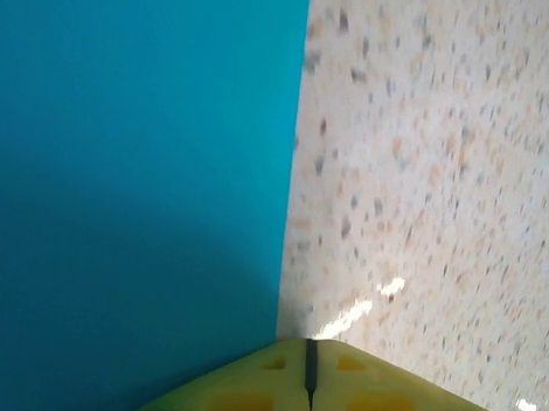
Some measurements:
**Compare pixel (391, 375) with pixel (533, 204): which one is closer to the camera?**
Pixel (391, 375)

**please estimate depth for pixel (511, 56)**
11.3 cm

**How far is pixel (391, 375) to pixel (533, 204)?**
10.1 cm

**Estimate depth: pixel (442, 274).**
12.1 cm

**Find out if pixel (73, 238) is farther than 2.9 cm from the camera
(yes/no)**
Yes

